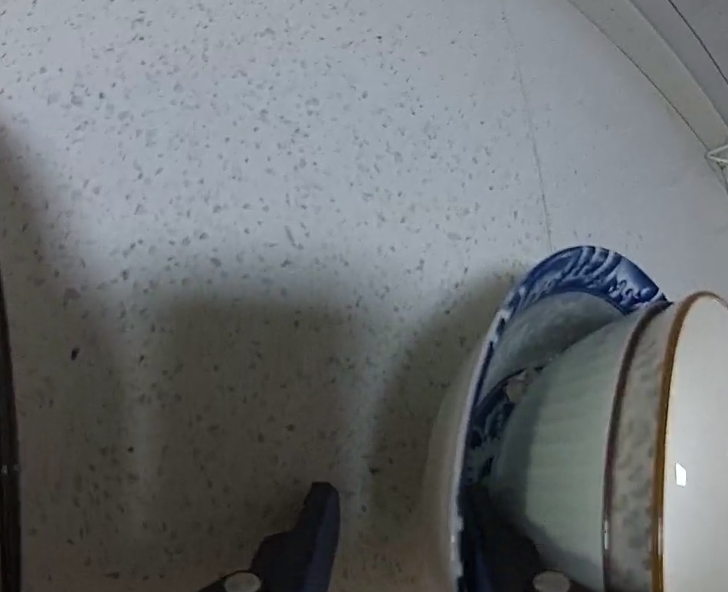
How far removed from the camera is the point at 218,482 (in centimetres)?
10.7

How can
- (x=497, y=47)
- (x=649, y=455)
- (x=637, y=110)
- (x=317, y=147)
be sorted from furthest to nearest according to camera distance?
(x=637, y=110)
(x=497, y=47)
(x=317, y=147)
(x=649, y=455)

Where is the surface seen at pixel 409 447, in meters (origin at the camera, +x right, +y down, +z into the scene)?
(0.014, 0.046, 0.139)

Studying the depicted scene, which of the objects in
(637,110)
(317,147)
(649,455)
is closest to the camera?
(649,455)

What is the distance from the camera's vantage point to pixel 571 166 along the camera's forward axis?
248mm

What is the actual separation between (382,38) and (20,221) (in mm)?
163

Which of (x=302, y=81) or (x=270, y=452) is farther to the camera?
(x=302, y=81)

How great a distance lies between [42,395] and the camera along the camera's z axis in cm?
9.0

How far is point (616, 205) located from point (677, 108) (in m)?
0.331

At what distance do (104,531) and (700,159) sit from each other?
651 millimetres

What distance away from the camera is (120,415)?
9.9cm

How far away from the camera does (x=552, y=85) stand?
270 mm

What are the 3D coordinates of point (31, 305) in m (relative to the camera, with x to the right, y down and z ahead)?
(-0.081, -0.001, 0.094)

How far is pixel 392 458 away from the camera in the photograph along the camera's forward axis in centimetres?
13.5

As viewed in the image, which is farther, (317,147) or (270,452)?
(317,147)

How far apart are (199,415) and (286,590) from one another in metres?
0.053

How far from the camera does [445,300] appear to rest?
0.539ft

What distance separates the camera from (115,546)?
8.8cm

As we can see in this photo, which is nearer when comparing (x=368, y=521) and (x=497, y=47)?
(x=368, y=521)

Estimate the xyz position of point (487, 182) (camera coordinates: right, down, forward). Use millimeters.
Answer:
(53, -50, 197)

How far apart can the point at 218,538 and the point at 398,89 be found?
17.5cm

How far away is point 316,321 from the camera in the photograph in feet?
0.444
